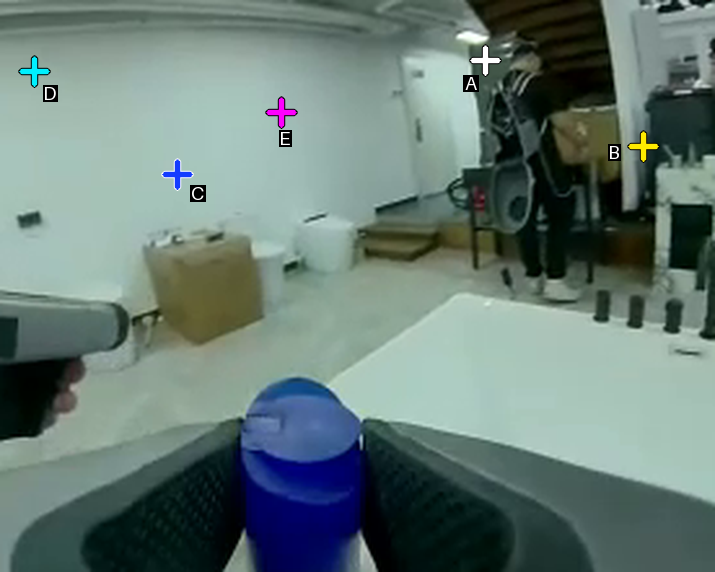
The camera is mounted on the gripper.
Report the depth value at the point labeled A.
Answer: about 3.20 m
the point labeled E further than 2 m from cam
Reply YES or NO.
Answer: YES
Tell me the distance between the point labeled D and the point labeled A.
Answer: about 3.77 m
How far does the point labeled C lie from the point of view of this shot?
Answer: about 2.91 m
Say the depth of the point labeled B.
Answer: about 2.86 m
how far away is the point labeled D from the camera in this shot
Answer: about 1.99 m
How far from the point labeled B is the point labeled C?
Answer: about 3.95 m
